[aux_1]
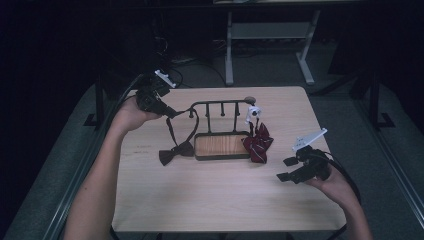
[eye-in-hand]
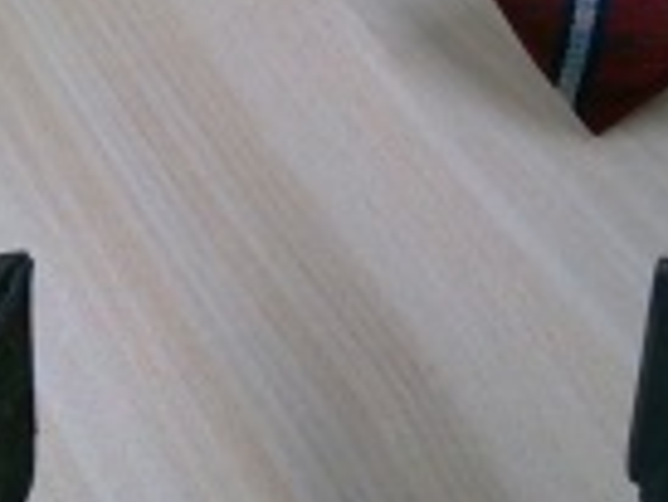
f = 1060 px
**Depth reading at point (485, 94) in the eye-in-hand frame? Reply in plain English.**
Maybe 7.4 in.

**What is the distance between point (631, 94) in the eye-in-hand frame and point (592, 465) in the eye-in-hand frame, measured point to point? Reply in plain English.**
Roughly 2.4 in in a straight line.

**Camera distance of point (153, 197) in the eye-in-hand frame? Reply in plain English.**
7.4 in from the camera.

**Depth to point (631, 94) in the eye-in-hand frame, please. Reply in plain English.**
The depth is 7.0 in.

